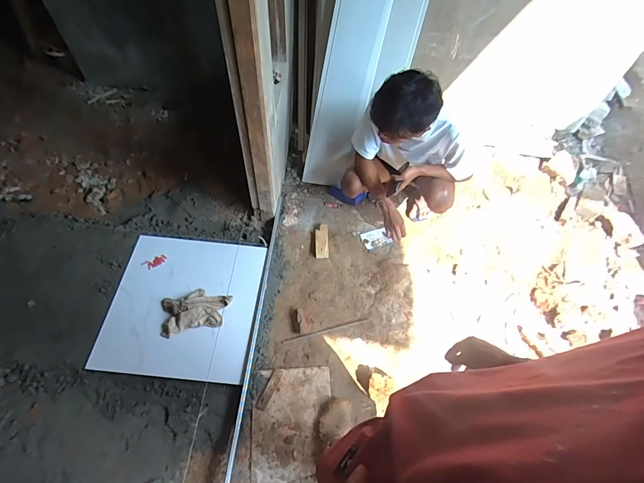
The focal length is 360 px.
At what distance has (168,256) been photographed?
156.2 centimetres

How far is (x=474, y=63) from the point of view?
162.9 centimetres

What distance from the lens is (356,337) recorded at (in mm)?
1472

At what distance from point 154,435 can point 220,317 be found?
446mm

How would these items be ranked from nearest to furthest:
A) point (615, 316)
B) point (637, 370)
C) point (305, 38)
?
point (637, 370), point (615, 316), point (305, 38)

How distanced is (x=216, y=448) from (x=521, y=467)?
4.194ft

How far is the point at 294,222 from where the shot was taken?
1740 mm

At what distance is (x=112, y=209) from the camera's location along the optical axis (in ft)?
5.727

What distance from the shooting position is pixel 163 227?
168.2 centimetres

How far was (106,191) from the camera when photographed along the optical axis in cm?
179.7

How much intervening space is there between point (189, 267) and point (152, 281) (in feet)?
0.509

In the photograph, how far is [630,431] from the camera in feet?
0.660

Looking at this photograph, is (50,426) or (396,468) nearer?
(396,468)

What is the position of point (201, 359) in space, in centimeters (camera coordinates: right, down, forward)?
(-45.1, 44.0, 136.1)

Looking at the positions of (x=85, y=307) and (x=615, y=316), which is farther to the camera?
(x=615, y=316)

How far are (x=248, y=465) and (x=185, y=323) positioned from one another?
21.64 inches

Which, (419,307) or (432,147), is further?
(419,307)

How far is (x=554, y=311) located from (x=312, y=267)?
1.092 m

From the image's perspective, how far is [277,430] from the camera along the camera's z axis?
1.297m

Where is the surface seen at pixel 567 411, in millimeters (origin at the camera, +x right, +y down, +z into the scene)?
(174, 120, 258)

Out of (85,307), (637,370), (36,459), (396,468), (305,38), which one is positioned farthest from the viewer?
(305,38)

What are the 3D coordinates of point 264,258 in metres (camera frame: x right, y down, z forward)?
(-0.251, 0.074, 1.586)

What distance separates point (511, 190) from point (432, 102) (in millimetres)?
1034
